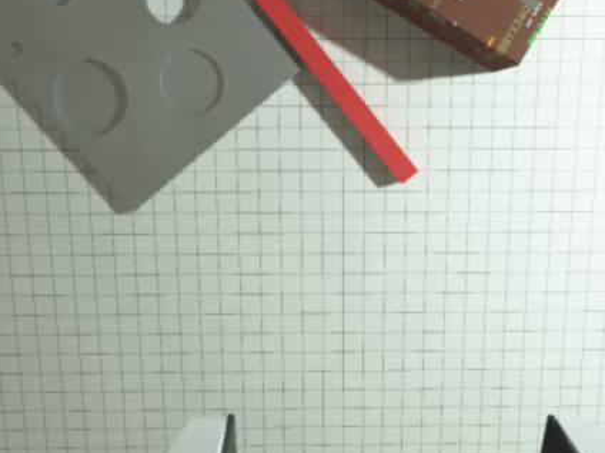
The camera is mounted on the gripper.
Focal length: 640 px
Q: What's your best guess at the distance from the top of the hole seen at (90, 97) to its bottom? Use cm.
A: 0.5
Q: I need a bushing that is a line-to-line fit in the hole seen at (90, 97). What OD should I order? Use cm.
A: 4.7
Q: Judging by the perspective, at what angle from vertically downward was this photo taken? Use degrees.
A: 10
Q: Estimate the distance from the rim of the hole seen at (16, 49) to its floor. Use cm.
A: 0.3
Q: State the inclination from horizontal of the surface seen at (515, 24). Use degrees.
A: 0
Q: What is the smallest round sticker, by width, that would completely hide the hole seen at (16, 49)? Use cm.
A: 0.8
